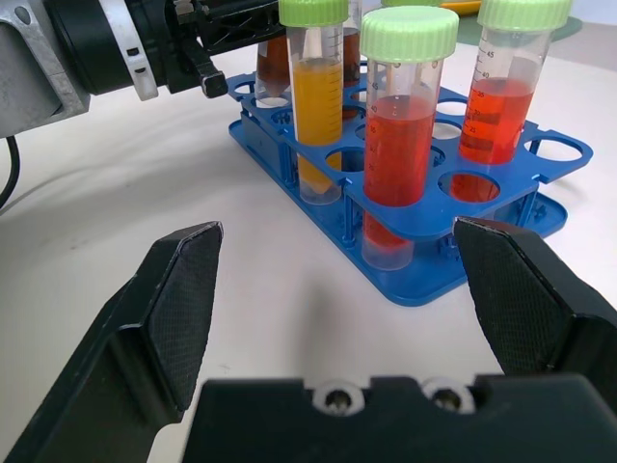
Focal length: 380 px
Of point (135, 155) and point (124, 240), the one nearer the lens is point (124, 240).
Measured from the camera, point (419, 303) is 18 centimetres away.
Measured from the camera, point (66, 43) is 17 centimetres away.
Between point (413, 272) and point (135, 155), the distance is 25 centimetres.
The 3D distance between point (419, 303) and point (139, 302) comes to 14 centimetres.
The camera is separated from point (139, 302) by 6 centimetres.
